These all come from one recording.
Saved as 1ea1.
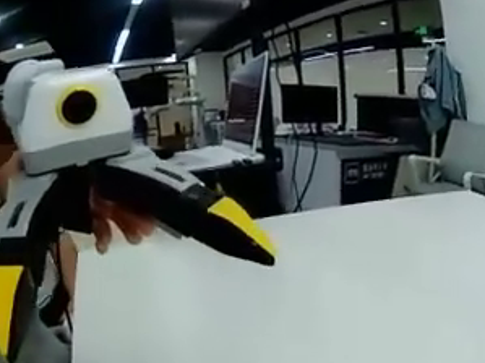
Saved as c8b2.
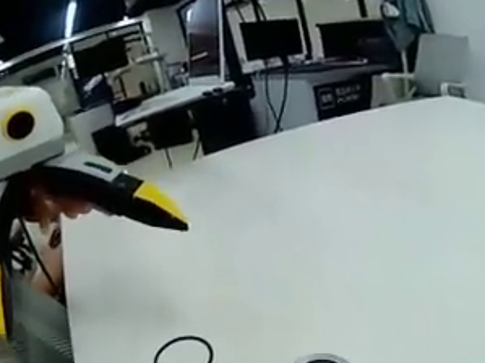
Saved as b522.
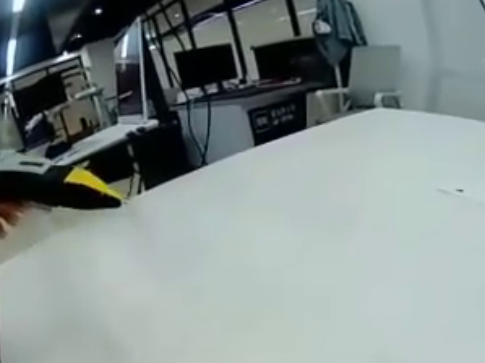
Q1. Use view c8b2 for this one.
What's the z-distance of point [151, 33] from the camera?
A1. About 4.79 m.

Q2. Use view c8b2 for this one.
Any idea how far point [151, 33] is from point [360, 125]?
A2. 4.88 m or so.

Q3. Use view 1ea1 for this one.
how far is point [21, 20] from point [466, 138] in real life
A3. Somewhere around 4.54 m.

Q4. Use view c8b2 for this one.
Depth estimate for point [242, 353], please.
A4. Around 0.21 m.

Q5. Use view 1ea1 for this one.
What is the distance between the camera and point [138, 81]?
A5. That's 3.55 m.

